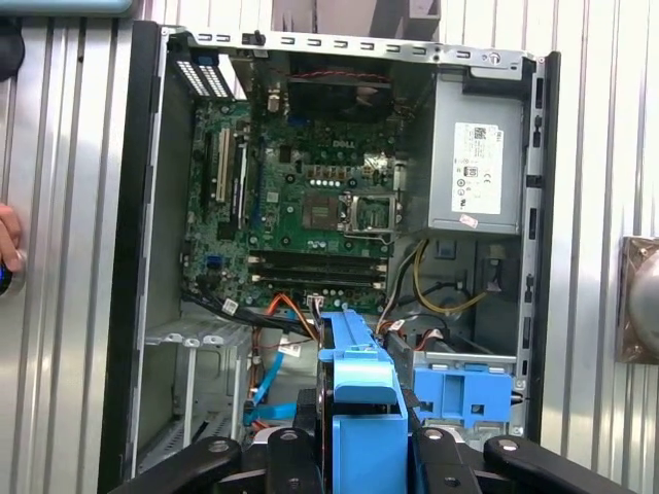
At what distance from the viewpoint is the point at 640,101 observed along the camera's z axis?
521mm

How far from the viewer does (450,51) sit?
0.340 meters

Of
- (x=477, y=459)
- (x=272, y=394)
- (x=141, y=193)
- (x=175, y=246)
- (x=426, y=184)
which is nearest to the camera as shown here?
(x=477, y=459)

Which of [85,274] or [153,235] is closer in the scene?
[153,235]

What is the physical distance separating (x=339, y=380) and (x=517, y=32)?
1.854 ft

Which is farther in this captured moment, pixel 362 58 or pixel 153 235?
pixel 153 235

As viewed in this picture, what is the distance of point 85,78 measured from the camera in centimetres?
50.8

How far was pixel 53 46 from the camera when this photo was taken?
508mm

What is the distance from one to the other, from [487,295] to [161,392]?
1.198 ft

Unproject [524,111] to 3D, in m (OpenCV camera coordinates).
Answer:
(0.171, -0.121, 0.351)

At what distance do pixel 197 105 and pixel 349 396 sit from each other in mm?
457

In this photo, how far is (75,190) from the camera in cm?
50.4

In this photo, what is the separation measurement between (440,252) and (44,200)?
1.619 feet

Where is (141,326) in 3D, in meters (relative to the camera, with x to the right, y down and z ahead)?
(-0.152, 0.061, 0.333)

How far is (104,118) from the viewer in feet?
1.664

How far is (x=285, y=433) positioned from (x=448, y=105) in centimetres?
31.9

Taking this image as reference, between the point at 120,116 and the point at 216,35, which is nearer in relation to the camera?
the point at 216,35

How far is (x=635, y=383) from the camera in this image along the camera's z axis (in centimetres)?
51.2

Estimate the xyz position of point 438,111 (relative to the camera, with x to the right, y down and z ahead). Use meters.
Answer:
(0.096, -0.121, 0.352)

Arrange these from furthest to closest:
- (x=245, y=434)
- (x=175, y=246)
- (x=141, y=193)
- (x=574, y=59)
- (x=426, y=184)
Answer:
(x=574, y=59)
(x=175, y=246)
(x=245, y=434)
(x=426, y=184)
(x=141, y=193)

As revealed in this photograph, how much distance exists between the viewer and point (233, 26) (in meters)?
0.514

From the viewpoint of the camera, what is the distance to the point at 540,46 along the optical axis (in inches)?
20.49

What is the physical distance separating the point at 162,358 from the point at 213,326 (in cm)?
7.5
